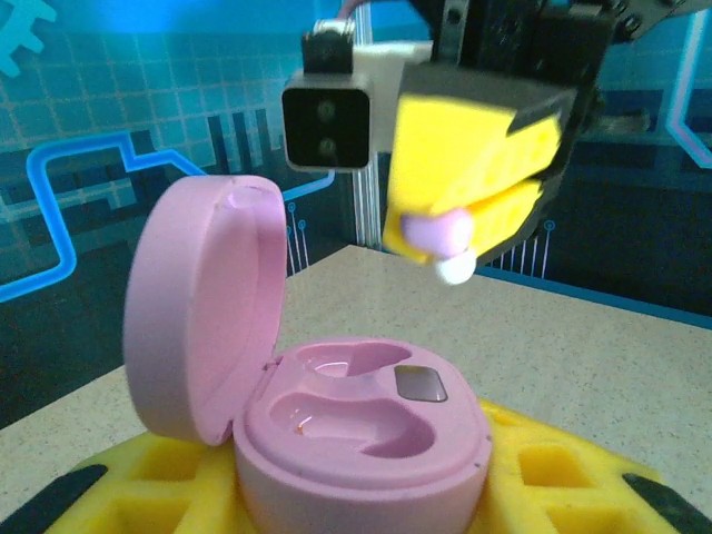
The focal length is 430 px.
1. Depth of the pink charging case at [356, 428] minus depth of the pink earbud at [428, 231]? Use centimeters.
-5.8 centimeters
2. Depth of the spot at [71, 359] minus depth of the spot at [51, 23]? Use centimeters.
8.0 centimeters
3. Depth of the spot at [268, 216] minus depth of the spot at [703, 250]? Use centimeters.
-49.0 centimeters
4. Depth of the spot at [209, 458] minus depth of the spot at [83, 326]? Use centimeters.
-47.4 centimeters
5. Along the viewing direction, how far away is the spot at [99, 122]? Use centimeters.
50.5 centimeters
